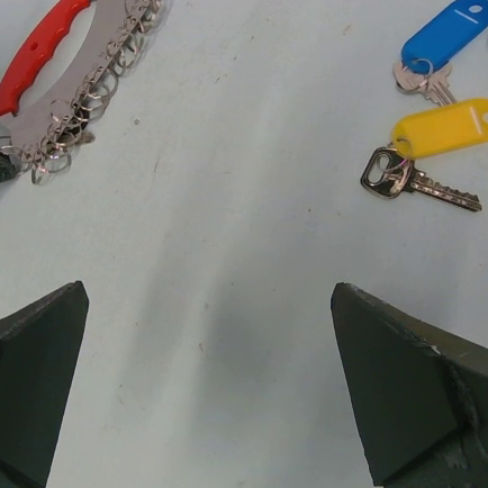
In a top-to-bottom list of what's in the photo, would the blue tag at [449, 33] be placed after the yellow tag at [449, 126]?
no
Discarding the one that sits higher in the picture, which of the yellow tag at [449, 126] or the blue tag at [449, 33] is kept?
the yellow tag
